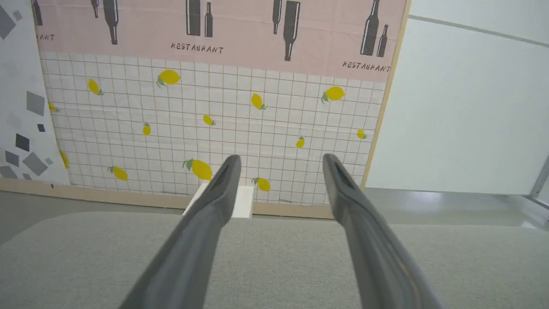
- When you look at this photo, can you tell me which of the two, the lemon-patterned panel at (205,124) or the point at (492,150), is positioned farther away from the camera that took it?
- The point at (492,150) is the farther one.
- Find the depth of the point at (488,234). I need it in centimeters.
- About 39.5 centimeters.
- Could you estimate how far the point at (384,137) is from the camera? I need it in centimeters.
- 104.4 centimeters or so.
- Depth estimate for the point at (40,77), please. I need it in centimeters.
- 73.5 centimeters.
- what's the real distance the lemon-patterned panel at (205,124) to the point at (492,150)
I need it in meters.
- Roughly 1.483 meters.
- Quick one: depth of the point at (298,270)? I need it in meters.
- 0.280 meters.
